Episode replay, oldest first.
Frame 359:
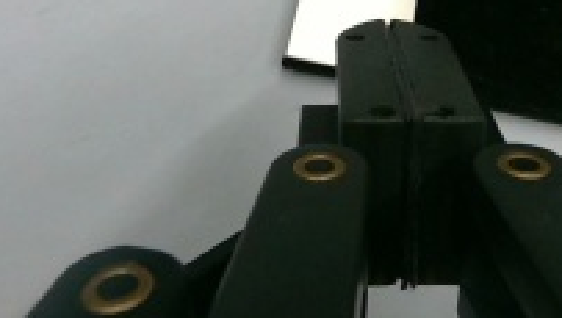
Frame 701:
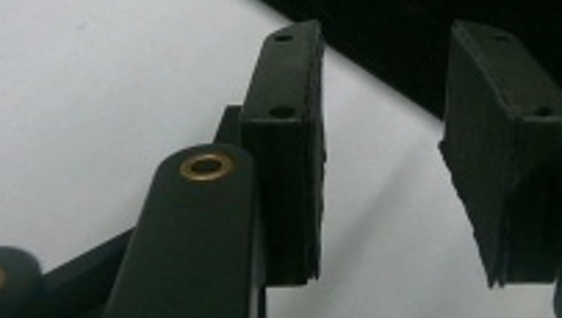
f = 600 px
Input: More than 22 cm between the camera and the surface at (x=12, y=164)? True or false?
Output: false
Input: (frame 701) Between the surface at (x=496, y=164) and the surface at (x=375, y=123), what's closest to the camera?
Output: the surface at (x=496, y=164)
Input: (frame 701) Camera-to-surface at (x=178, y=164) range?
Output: 7.9 cm
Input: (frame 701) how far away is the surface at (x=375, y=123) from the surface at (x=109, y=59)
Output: 6.8 cm
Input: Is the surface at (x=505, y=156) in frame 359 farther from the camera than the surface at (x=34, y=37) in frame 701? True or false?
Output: false
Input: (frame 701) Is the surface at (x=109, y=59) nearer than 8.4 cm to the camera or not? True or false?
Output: false
